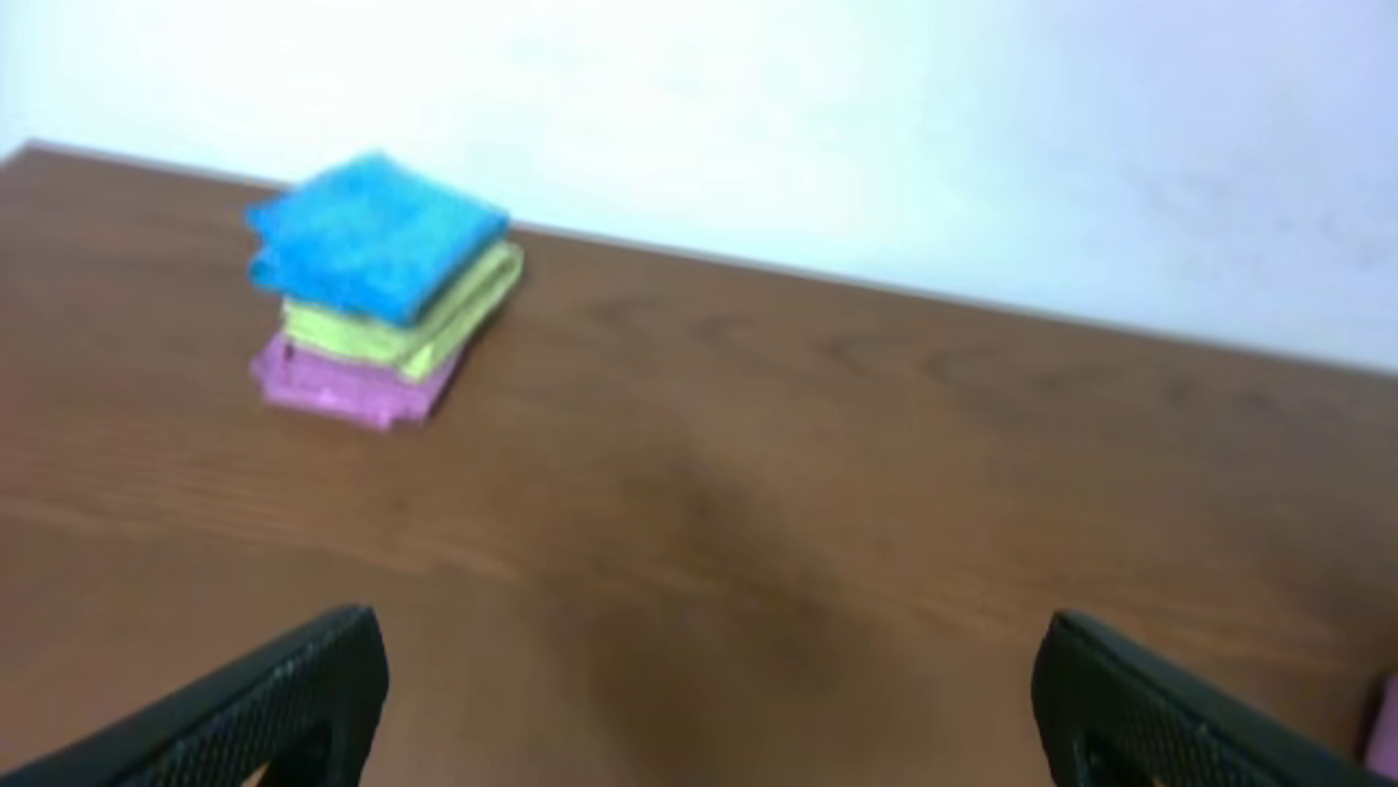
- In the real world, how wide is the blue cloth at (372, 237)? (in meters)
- 0.119 meters
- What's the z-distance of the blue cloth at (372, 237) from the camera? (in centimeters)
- 46.6 centimeters
